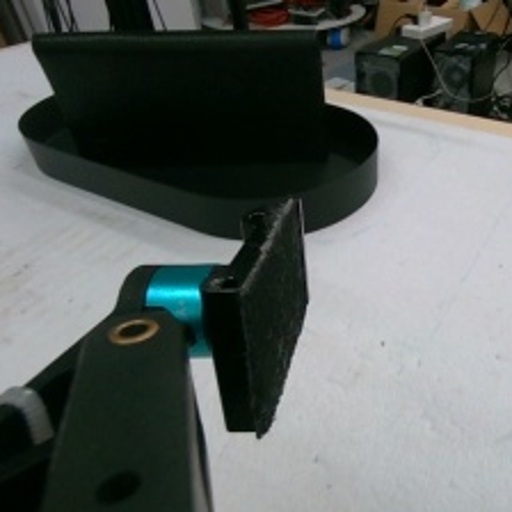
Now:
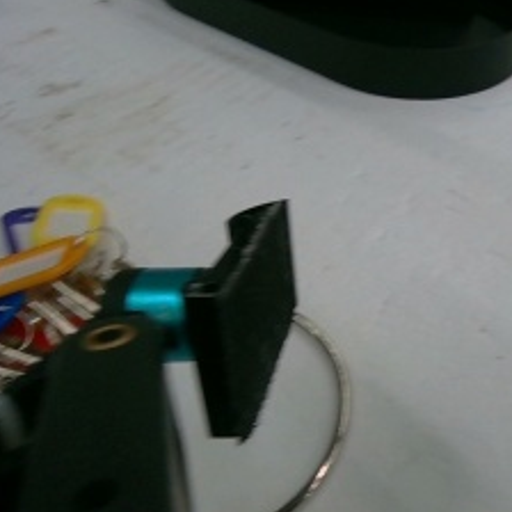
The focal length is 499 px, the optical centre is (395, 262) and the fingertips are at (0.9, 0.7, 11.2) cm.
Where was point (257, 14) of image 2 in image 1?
[121, 179]
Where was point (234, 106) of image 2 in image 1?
[96, 266]
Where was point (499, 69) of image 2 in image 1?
[351, 201]
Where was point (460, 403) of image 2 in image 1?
out of view
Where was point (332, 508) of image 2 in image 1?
out of view
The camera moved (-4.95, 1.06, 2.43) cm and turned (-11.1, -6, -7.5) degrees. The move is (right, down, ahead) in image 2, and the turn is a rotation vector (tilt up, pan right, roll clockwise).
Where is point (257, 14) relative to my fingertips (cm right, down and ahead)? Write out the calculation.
Match in image 1: (121, 179)
Lens distortion: small
Corrected for the turn = (121, 179) rotated by (11.1, 6, 7.5) degrees = (191, 49)
Parallax in x = 191 − 257 = -66 px
Pixels from centre = 191 − 395 = -204 px
Depth = (focal length × move right − pixels from centre × move ahead) ÷ parallax = (499 × (-4.95) − (-204) × 2.43) ÷ (-66) = (-2470.05 − (-495.72)) ÷ (-66) = -1974.33 ÷ (-66) = 29.9 cm
Right of the camera = (x − centre x) × depth ÷ focal length = (257 − 395) × 29.9 ÷ 499 = -8.3 cm
Down from the camera = (y − centre y) × depth ÷ focal length = (14 − 262) × 29.9 ÷ 499 = -14.9 cm
From the fingertips = (right, down, depth) − fingertips = (-8.3, -14.9, 29.9) − (0.9, 0.7, 11.2) = (-9.2, -15.6, 18.7) cm
Would closing now pinch that exact spot? no
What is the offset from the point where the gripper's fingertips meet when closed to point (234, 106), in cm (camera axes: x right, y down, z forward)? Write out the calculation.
Match in image 1: (96, 266)
Lens distortion: small
Corrected for the turn = (96, 266) rotated by (11.1, 6, 7.5) degrees = (165, 136)
Parallax in x = 165 − 234 = -69 px
Pixels from centre = 165 − 395 = -230 px
Depth = (focal length × move right − pixels from centre × move ahead) ÷ parallax = (499 × (-4.95) − (-230) × 2.43) ÷ (-69) = (-2470.05 − (-558.9)) ÷ (-69) = -1911.15 ÷ (-69) = 27.7 cm
Right of the camera = (x − centre x) × depth ÷ focal length = (234 − 395) × 27.7 ÷ 499 = -8.9 cm
Down from the camera = (y − centre y) × depth ÷ focal length = (106 − 262) × 27.7 ÷ 499 = -8.7 cm
From the fingertips = (right, down, depth) − fingertips = (-8.9, -8.7, 27.7) − (0.9, 0.7, 11.2) = (-9.8, -9.4, 16.5) cm
Would closing now pinch that exact spot? no
